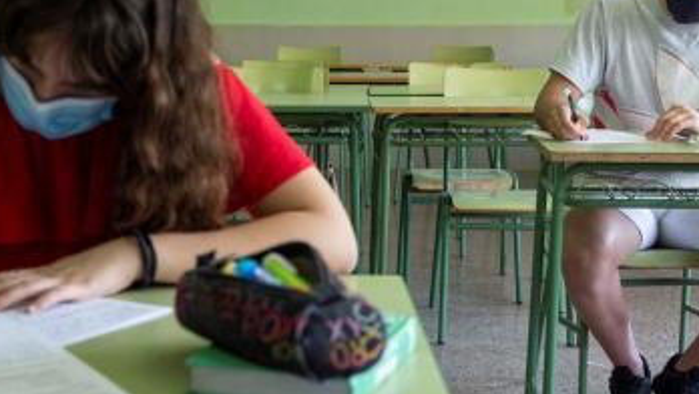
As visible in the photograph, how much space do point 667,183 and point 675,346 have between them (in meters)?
1.01

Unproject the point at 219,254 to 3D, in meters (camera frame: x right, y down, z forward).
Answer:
(-0.14, 0.06, 1.16)

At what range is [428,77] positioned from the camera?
15.4 ft

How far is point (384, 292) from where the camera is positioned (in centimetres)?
117

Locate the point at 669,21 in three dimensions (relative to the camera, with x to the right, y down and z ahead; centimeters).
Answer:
(74, -40, 257)

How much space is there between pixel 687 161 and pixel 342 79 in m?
3.24

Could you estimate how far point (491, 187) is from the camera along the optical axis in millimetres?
3567

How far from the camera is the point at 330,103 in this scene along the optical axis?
354cm

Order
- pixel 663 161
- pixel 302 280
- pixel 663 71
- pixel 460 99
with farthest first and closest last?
pixel 460 99
pixel 663 71
pixel 663 161
pixel 302 280

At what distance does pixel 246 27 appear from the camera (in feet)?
22.4

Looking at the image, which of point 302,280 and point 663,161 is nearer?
point 302,280

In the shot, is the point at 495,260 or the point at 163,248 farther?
the point at 495,260

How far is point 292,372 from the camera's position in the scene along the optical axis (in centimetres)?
81

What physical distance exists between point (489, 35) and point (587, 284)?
4.48 metres

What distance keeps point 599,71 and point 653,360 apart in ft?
3.27

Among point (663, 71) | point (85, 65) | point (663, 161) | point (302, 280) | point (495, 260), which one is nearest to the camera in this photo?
point (302, 280)

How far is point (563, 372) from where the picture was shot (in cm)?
307

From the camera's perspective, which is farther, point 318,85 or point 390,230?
point 390,230

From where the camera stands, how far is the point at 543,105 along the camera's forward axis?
8.32 ft

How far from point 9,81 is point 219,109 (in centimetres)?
22

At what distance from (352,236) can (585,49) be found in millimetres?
1501

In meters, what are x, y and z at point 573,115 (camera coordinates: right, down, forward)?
(0.50, -0.18, 2.48)

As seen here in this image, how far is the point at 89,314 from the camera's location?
1.05 meters
